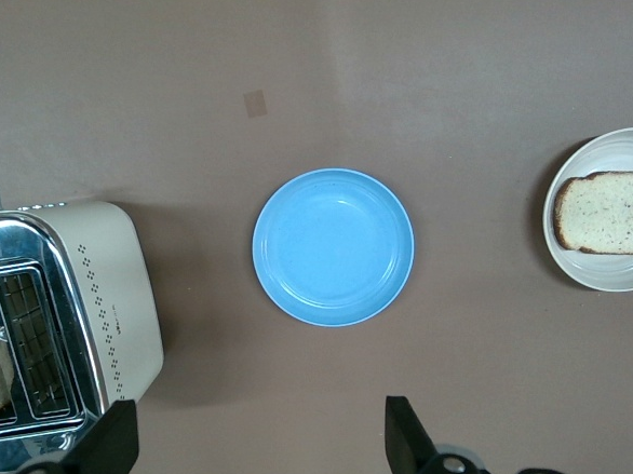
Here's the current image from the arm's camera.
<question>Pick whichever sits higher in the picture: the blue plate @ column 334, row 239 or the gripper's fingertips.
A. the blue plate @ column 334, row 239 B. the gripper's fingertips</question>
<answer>A.</answer>
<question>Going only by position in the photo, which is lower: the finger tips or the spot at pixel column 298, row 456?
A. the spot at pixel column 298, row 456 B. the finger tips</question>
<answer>A.</answer>
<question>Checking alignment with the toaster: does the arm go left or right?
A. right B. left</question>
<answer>B.</answer>
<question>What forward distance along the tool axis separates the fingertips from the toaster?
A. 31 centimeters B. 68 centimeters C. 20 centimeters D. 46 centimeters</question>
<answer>C.</answer>
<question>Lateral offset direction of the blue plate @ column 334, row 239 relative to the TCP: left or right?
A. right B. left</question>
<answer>A.</answer>
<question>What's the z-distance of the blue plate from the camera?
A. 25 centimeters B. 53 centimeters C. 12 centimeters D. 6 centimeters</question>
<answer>B.</answer>
